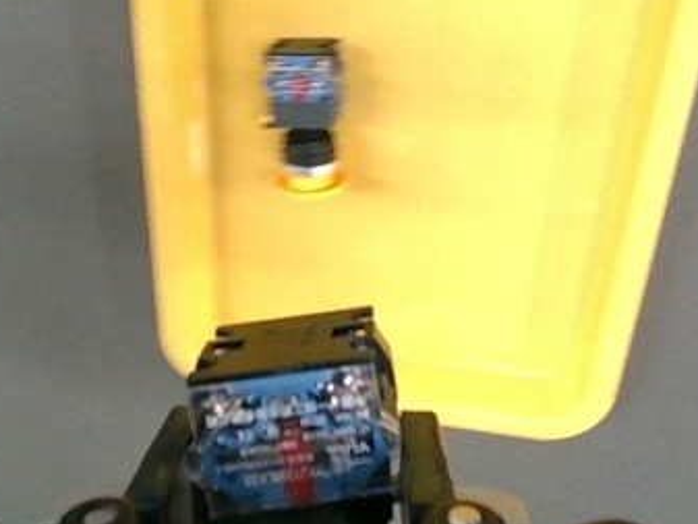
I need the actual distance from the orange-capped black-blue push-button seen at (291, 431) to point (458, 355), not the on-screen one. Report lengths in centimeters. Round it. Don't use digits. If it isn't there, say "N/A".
Thirty-seven centimetres.
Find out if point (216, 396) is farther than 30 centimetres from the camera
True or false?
False.
